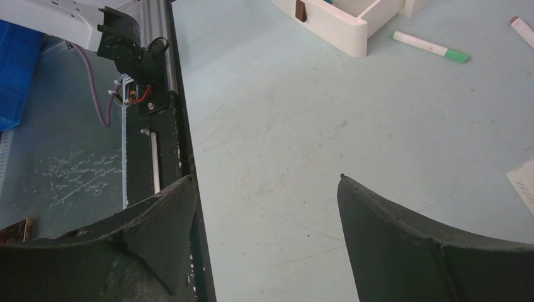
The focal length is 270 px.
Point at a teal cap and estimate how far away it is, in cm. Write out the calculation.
Location: (454, 55)
Endpoints: (446, 52), (467, 59)
Apparent size = sqrt((467 - 446)**2 + (59 - 52)**2) = 22 px
Actual size ~ 3.2 cm
Depth = focal length * actual size / apparent size = 270 * 3.2 / 22 = 39.3 cm
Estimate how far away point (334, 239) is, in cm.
37.7
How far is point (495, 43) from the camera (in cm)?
41.0
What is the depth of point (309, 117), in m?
0.458
